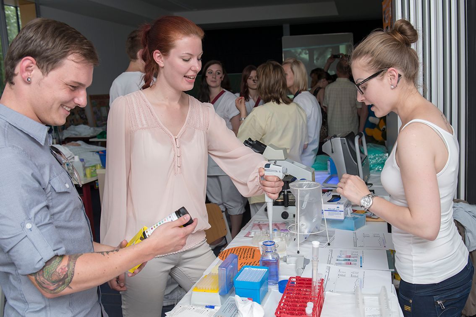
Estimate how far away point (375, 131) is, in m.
5.105
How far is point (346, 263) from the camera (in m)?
1.798
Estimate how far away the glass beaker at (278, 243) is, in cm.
199.1
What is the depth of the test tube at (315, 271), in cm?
139.8
